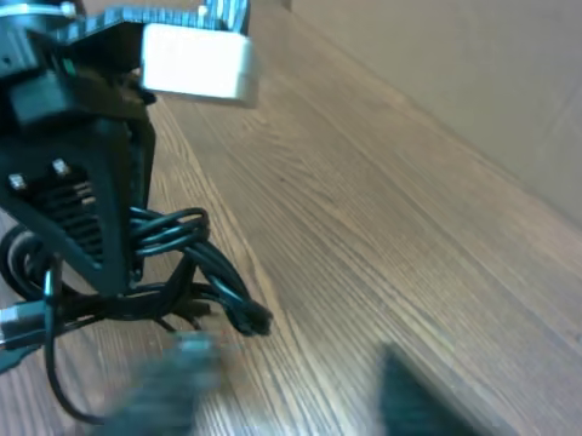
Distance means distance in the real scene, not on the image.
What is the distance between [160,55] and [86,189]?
0.224ft

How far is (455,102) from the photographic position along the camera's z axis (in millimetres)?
588

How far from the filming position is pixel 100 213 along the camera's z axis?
167 mm

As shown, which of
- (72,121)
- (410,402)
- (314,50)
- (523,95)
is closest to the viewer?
(410,402)

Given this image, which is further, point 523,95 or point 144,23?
point 523,95

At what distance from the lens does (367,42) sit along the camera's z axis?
720mm

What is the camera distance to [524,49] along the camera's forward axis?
47.9cm

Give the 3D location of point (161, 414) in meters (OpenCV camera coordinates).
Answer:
(-0.021, 0.033, 0.065)

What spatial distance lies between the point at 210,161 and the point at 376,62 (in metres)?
0.391

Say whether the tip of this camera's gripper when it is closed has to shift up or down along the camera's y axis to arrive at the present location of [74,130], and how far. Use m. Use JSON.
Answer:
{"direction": "up", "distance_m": 0.068}

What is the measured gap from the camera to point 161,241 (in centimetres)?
18.9

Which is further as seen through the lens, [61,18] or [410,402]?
[61,18]

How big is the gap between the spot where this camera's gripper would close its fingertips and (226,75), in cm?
10.4

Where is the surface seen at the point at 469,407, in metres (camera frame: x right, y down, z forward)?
(0.146, 0.154, 0.316)

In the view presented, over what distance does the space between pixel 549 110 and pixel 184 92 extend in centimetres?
48.9

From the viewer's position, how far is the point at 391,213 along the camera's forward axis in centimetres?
46.7

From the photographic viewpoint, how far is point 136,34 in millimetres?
155

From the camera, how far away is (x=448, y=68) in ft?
1.915

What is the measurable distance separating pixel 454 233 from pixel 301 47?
0.518m

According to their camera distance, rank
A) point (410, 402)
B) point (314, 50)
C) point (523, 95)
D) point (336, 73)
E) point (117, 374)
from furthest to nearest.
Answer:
point (314, 50) > point (336, 73) > point (523, 95) > point (117, 374) > point (410, 402)

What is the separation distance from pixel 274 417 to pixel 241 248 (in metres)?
0.170

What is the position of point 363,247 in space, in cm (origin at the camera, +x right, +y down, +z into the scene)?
(7.9, 3.2, 42.8)

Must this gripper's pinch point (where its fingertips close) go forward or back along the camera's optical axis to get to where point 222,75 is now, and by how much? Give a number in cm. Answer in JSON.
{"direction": "forward", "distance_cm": 5.1}

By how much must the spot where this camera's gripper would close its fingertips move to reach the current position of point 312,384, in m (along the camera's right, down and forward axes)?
(0.017, 0.102, 0.227)

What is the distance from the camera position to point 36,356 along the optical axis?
325mm

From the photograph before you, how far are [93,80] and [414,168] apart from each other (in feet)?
1.466

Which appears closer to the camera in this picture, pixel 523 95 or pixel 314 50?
pixel 523 95
